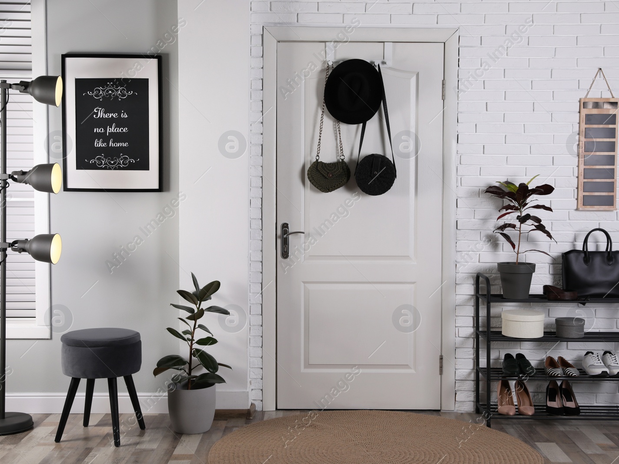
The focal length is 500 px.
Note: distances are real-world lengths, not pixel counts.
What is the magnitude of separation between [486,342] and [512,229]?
0.66 meters

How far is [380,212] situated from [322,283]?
20.7 inches

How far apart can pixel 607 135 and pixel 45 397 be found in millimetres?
3510

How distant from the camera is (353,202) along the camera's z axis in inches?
113

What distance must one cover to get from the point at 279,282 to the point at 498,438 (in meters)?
1.39

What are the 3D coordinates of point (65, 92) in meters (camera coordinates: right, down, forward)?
(-1.38, -0.79, 2.88)

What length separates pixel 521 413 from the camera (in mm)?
2682

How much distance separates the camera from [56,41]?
2881 mm

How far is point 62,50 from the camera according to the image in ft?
9.47

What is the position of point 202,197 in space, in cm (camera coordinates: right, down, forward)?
(-59, -19, 277)

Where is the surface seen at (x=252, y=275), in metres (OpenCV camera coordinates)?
(-0.32, 0.25, 2.89)

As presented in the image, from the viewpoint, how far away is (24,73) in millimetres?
2927

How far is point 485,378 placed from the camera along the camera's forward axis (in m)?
2.73

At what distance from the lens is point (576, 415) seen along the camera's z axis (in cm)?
269

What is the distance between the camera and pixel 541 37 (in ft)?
9.21

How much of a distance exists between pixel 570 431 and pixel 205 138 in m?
2.49

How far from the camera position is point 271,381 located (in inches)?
114

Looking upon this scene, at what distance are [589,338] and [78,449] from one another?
2.62 meters
